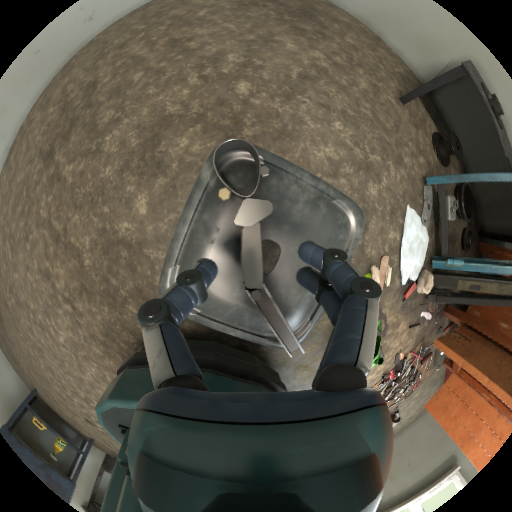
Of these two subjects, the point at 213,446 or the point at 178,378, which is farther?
the point at 178,378

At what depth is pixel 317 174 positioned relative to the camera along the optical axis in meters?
0.38

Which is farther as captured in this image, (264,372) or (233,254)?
(264,372)

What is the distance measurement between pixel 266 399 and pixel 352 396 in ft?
0.07

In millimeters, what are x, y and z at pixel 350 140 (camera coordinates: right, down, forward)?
(239, -292, 370)

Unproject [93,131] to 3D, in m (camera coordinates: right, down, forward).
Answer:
(-0.451, -0.345, 0.295)

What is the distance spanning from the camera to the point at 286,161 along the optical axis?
190 millimetres

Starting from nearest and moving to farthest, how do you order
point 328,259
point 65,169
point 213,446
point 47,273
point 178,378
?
1. point 213,446
2. point 178,378
3. point 328,259
4. point 65,169
5. point 47,273

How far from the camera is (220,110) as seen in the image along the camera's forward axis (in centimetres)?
33.2

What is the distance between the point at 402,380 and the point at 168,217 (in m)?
1.22

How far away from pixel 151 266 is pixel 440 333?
4.220 feet

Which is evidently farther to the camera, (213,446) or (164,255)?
(164,255)

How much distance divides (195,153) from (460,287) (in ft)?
3.01

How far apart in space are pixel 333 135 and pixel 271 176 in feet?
1.05

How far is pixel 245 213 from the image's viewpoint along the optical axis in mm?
171

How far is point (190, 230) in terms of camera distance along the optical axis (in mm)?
197

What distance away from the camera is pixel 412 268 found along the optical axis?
1.496ft

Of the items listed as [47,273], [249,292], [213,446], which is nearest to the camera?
[213,446]

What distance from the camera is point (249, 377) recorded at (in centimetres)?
35.3

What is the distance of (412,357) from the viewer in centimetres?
56.9

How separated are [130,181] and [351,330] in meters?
0.48

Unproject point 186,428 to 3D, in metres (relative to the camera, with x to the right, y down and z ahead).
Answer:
(-0.014, 0.035, 0.025)

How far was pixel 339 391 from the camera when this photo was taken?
36mm
